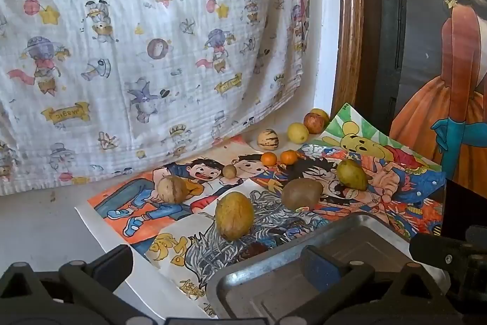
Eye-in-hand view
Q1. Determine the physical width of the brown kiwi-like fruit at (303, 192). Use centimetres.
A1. 4.6 cm

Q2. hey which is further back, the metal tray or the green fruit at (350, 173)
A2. the green fruit

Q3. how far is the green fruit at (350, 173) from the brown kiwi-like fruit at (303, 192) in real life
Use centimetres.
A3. 14.5 cm

